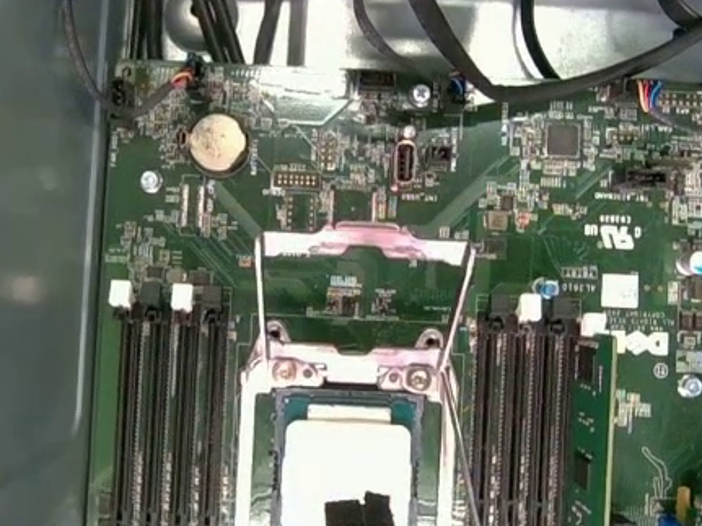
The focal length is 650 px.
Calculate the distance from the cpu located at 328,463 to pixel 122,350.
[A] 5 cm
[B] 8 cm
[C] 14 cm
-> [B] 8 cm
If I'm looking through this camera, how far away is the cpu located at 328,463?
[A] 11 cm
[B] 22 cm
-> [B] 22 cm
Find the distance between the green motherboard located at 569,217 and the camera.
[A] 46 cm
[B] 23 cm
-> [B] 23 cm
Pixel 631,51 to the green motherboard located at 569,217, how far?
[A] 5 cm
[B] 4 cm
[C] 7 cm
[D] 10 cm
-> [C] 7 cm
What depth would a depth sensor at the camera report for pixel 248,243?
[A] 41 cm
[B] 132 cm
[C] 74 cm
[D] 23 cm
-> [D] 23 cm
